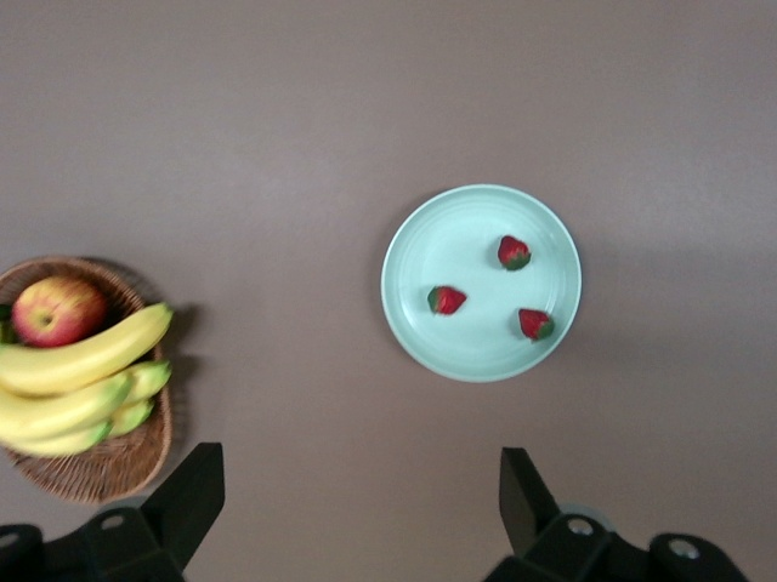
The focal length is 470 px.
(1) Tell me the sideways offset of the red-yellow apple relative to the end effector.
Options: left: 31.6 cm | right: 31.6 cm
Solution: left: 31.6 cm
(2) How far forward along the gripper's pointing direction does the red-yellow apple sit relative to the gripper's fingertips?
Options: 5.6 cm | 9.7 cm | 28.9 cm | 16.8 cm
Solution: 28.9 cm
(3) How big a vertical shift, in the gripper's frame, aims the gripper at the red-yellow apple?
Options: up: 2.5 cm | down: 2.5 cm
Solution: up: 2.5 cm
